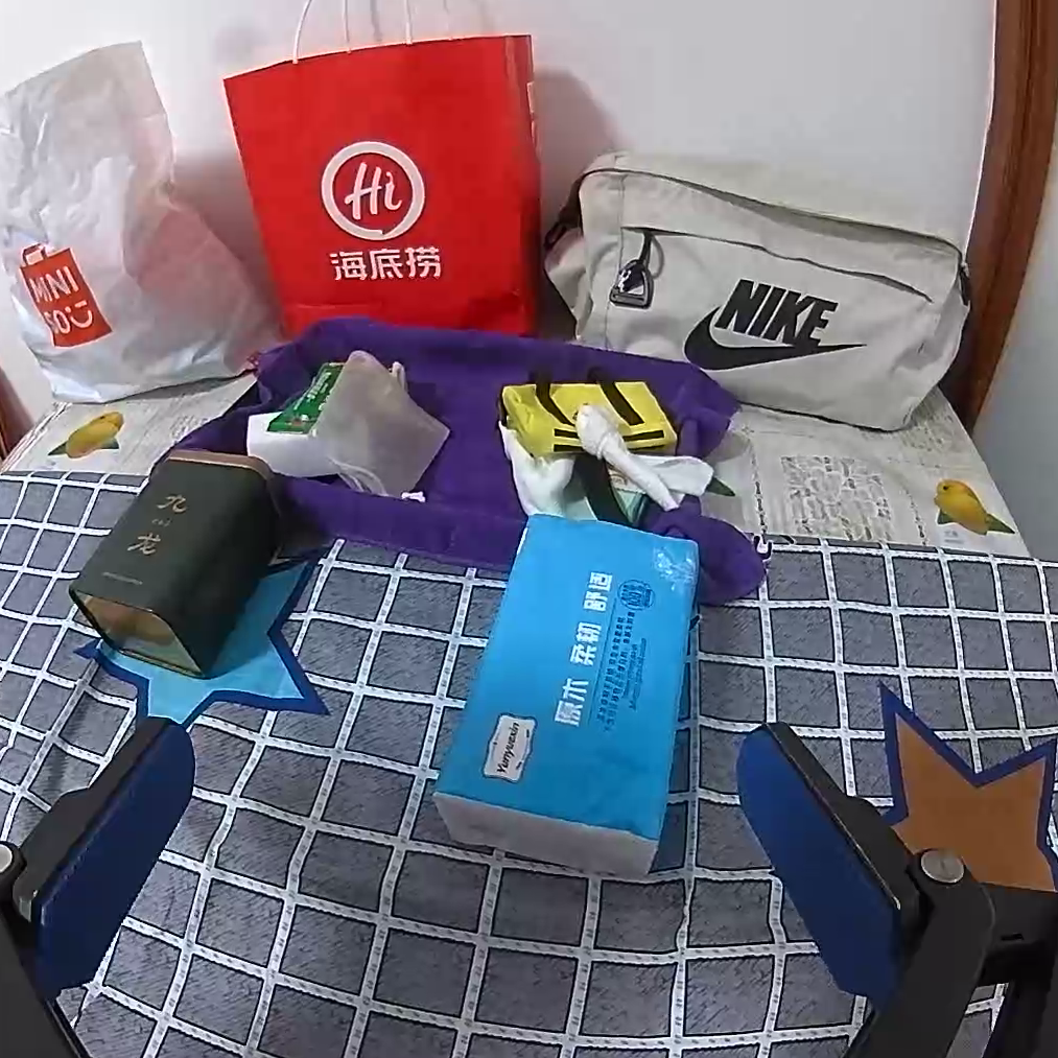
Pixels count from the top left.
The real-world width of the blue tissue pack is close to 84 mm.
The vector from the checked cloth at (x=454, y=926) to the blue tissue pack at (x=580, y=697) has a length of 113 mm.
The checked cloth sits 235 mm from the camera.
